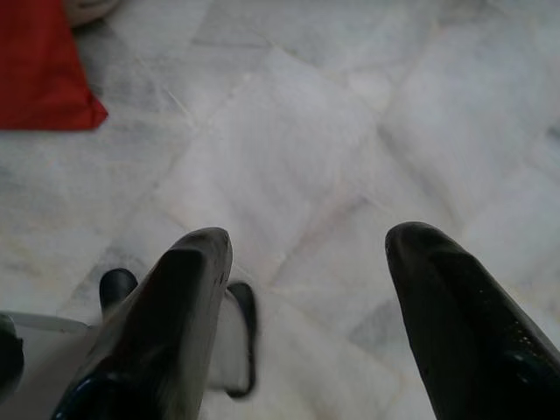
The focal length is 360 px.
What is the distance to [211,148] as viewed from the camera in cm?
63.8

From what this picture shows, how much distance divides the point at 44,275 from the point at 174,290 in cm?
71.1

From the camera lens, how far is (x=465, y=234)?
658 millimetres

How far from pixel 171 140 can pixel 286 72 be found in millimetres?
244

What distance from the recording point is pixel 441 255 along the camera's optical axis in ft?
0.247

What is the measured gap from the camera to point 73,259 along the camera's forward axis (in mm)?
641

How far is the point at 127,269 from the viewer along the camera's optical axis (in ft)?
2.101

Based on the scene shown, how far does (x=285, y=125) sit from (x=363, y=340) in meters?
0.417

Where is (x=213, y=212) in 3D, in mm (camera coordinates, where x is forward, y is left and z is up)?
(646, 120, -13)

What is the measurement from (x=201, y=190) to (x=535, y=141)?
24.57 inches

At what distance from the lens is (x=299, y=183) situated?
2.103ft

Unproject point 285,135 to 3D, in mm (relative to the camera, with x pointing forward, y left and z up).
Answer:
(643, -12, 127)

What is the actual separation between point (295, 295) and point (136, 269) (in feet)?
0.963

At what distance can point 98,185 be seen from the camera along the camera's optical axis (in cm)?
64.4

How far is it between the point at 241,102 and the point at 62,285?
463 mm

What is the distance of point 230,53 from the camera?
0.645 m

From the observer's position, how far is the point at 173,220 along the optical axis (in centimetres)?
64.5

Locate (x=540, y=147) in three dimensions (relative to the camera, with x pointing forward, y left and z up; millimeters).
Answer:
(658, -487, 107)
